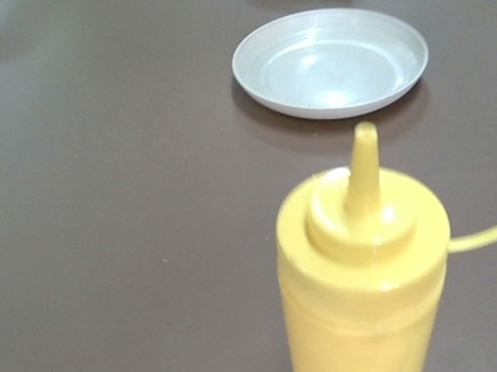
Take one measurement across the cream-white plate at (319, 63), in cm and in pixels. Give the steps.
Real size ~ 19.7 cm
Opposite edges: (232, 63), (426, 63)
Size in pixels = 426 - 232 = 194 px
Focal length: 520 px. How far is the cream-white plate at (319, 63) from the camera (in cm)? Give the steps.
Distance = focal length * real size / size in pixels = 520 * 19.7 / 194 = 52.8 cm
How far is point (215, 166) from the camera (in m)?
0.459
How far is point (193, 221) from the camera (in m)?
0.417
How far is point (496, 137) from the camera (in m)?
0.457
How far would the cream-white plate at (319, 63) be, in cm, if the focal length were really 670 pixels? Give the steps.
Distance = focal length * real size / size in pixels = 670 * 19.7 / 194 = 68.0 cm
